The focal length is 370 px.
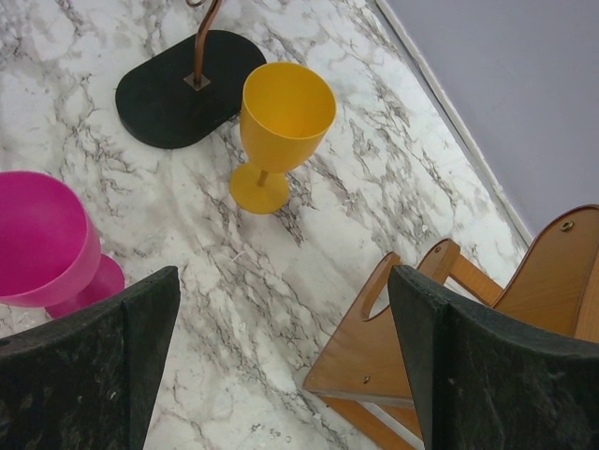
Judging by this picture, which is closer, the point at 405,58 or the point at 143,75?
the point at 143,75

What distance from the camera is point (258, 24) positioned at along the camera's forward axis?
56.9 cm

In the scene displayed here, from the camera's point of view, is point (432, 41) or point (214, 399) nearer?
point (214, 399)

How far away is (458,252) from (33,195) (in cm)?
31.9

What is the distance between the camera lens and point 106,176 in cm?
41.8

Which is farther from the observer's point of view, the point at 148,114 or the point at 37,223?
the point at 148,114

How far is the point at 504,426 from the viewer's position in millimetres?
71

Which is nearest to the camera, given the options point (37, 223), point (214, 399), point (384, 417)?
point (37, 223)

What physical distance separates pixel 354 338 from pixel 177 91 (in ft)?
1.19

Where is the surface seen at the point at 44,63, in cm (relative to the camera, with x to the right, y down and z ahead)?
(-31.6, -20.0, 44.7)

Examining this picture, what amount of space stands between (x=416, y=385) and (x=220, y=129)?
42.9cm

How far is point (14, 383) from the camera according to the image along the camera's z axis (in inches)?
2.40

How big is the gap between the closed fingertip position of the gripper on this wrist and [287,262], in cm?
29.2

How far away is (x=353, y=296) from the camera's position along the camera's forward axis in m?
0.45

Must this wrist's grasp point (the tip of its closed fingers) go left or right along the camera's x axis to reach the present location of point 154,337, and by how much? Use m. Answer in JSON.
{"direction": "left", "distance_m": 0.041}

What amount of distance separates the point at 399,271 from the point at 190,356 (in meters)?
0.30

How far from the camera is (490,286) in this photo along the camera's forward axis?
31.0 centimetres

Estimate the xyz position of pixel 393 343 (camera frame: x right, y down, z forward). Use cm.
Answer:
(6.6, 8.3, 26.1)

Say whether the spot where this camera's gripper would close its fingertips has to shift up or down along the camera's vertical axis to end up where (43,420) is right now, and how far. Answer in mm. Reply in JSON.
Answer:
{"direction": "down", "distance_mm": 18}

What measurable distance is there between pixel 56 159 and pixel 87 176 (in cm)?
3.9

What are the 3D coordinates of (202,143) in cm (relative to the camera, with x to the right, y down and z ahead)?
(-12.5, -10.5, 46.7)

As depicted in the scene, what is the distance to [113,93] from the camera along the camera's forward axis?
458 mm

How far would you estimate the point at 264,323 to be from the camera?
407 mm

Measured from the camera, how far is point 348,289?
45.0 cm

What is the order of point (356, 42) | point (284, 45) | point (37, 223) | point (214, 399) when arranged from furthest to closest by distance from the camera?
point (356, 42)
point (284, 45)
point (214, 399)
point (37, 223)

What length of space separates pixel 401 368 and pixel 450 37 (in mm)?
571

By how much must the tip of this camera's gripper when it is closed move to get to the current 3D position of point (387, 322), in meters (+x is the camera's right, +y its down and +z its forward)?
(0.078, 0.060, 0.153)
